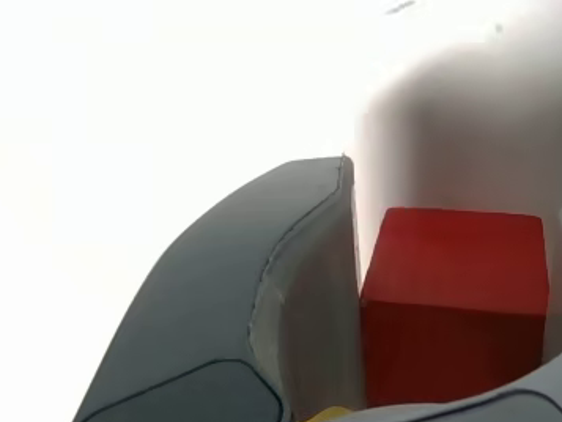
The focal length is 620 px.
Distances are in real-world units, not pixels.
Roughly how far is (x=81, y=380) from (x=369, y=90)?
18.7 cm

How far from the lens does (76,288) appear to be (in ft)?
0.810

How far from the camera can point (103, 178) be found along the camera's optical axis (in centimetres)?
21.6

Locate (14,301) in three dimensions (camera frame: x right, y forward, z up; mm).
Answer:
(-107, 261, -37)

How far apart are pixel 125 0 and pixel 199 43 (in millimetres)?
24

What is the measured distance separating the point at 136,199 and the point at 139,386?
146 millimetres

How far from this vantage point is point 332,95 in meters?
0.175

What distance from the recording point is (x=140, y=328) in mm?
84

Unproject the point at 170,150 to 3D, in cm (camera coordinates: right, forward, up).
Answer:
(-3.5, 20.2, 1.9)

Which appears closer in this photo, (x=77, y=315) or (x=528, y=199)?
(x=528, y=199)

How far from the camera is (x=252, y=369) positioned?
7.4 cm

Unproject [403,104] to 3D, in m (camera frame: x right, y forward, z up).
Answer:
(0.035, 0.170, 0.030)

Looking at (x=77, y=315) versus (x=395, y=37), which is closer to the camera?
(x=395, y=37)

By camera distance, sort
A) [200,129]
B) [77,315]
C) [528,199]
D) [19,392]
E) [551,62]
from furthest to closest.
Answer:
1. [19,392]
2. [77,315]
3. [200,129]
4. [528,199]
5. [551,62]

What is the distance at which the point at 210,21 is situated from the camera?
0.176 metres

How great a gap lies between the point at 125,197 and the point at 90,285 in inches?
1.87

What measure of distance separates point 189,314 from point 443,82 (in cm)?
10.9

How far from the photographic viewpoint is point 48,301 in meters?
0.256

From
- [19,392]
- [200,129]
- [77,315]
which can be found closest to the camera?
[200,129]

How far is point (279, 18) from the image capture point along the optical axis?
169mm

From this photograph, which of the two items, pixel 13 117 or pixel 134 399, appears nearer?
pixel 134 399

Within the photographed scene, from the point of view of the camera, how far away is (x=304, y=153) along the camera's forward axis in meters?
0.187
